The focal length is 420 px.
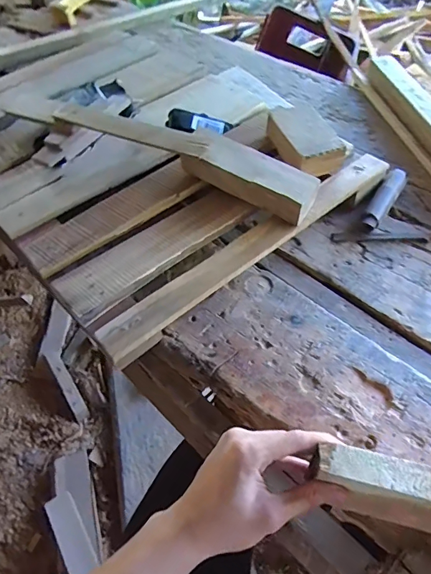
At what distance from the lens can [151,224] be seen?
546 millimetres

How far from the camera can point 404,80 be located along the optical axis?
724 millimetres

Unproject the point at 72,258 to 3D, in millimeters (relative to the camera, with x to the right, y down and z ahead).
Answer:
(-178, -35, 521)

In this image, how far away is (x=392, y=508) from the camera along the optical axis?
1.087ft

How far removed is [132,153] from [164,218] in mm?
167

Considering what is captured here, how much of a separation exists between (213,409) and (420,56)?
1.64 meters

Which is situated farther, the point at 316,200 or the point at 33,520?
the point at 33,520

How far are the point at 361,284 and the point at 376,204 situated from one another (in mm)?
132

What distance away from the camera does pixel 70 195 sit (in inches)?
24.18

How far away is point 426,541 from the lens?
0.36m

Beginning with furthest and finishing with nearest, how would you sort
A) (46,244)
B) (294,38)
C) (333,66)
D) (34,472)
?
(294,38) > (333,66) > (34,472) > (46,244)

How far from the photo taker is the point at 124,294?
493 mm

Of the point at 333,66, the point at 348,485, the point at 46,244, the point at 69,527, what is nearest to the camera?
the point at 348,485

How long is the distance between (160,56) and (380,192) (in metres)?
0.48

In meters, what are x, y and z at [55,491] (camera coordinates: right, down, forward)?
(-0.385, 0.493, 1.007)

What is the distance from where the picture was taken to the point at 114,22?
0.98 metres

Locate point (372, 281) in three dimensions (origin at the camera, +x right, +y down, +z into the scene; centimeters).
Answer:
(19.9, -0.8, 53.1)

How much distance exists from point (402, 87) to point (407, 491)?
66.2 cm

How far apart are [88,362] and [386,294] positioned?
972 millimetres

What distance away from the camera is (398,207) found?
60.8cm

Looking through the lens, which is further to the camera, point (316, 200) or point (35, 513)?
point (35, 513)

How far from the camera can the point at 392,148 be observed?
0.69 metres

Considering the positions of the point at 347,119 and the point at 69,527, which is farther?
the point at 69,527
